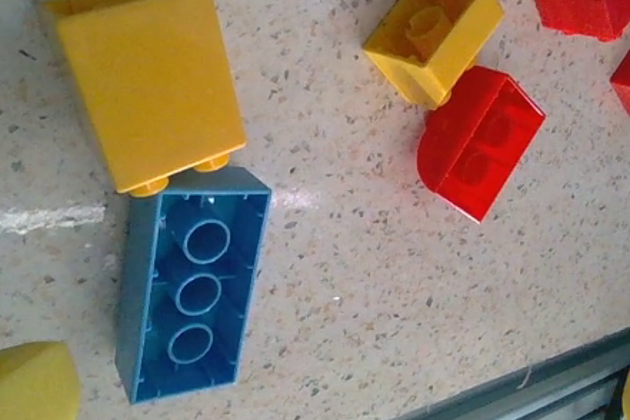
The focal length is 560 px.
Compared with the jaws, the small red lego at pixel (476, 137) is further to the right in the image.
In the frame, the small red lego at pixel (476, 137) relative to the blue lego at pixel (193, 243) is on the right.
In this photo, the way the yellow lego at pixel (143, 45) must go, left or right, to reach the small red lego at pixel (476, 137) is right.
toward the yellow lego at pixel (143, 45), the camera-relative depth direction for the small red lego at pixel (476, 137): closer
